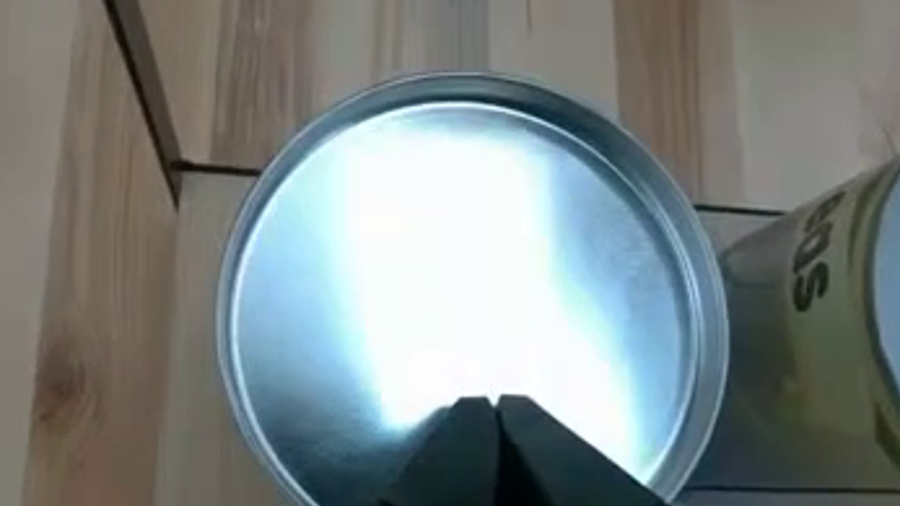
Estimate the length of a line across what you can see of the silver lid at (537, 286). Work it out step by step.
Physical size ≈ 7.3 cm
Edges: (218, 317), (716, 270)
Apparent size = sqrt((716 - 218)^2 + (317 - 270)^2) = 500 px
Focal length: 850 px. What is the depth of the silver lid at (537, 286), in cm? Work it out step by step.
Depth = focal length * physical size / apparent size = 850 * 7.3 / 500 = 12.4 cm
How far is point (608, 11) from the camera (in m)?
0.29
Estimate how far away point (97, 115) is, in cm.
25.6
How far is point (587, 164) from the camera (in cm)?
12.8
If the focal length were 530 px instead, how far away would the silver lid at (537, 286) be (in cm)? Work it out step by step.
Depth = focal length * physical size / apparent size = 530 * 7.3 / 500 = 7.7 cm
